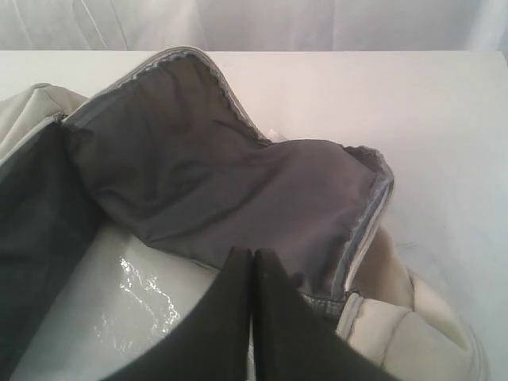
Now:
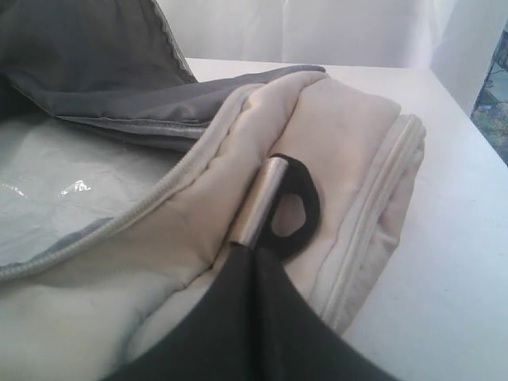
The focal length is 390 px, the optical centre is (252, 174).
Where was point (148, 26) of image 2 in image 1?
[204, 86]
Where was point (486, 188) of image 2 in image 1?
out of view
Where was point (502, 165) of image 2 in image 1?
out of view
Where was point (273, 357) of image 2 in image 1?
on the gripper
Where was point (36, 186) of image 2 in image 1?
[149, 321]
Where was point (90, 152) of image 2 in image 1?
[183, 276]
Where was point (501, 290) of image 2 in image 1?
out of view
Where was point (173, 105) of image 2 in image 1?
hidden
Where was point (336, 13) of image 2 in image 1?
out of view
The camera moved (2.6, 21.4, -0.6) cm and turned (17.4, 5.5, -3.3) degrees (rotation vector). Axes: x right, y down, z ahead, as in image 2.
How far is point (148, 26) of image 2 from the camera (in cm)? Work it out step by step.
In image 1: (204, 86)
Lens distortion: small
Without the rotation = (204, 86) rotated by (-17.4, -5.5, 3.3) degrees = (168, 202)
Parallax in y = 202 - 26 = 176 px
Pixels from centre = 202 - 174 = 28 px
Depth = (focal length * move down - pixels from centre * move ahead) / parallax = (390 * 21.4 - 28 * (-0.6)) / 176 = (8346 - (-16.8)) / 176 = 8362.8 / 176 = 47.5 cm
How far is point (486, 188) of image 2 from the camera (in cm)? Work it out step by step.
In image 1: out of view, so can't triangulate
Estimated depth ≈ 42.8 cm
